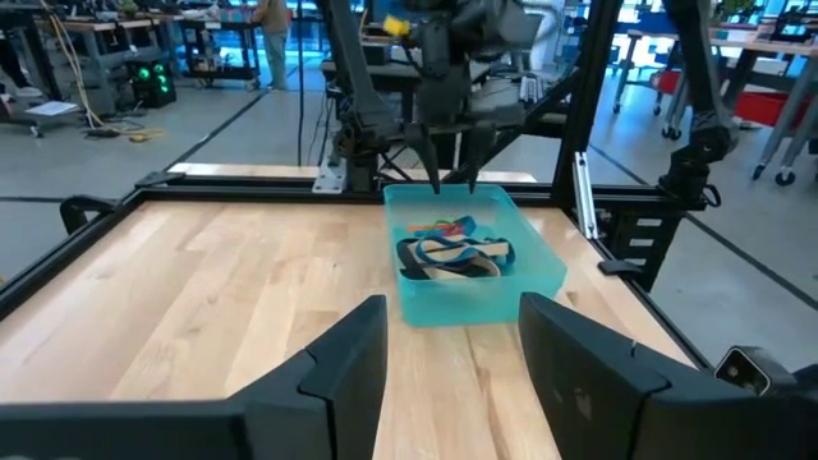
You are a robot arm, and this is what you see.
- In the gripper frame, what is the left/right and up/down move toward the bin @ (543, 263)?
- right by 0.143 meters and down by 0.143 meters
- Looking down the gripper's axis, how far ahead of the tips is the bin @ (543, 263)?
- 0.351 meters
